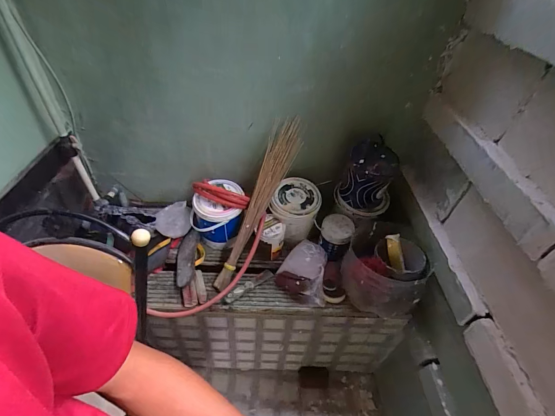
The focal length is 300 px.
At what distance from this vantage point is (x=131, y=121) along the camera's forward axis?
1007 millimetres

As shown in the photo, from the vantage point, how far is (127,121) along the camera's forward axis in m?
1.007

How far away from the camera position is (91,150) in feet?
3.370

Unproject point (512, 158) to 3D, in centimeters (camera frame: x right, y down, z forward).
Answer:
(49.8, -10.6, 67.8)

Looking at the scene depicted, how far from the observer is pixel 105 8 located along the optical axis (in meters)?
0.706

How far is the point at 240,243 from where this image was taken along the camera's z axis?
0.997 m

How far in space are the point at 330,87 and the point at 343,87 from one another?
0.154ft

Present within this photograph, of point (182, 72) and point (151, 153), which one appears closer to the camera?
point (182, 72)

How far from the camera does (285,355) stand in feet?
3.987

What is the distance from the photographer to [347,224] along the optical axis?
103.3 cm

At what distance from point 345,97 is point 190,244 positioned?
30.98 inches

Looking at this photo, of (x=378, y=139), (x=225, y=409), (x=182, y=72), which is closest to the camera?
(x=225, y=409)

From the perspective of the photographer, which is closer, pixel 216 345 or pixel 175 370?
pixel 175 370

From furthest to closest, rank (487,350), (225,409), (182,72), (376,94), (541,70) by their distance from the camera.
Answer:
(376,94), (182,72), (487,350), (541,70), (225,409)

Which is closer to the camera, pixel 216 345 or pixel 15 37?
pixel 15 37

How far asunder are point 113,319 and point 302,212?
77.3cm

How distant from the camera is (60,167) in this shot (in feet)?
3.053

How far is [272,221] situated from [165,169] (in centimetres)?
46.2

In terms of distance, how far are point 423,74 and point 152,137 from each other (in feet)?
2.957

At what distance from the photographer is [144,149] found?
108.3 centimetres

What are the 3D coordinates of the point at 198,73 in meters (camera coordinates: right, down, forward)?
(-0.235, -0.397, 0.878)

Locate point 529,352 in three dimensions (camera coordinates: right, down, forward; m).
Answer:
(0.507, 0.291, 0.657)

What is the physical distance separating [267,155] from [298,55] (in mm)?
313
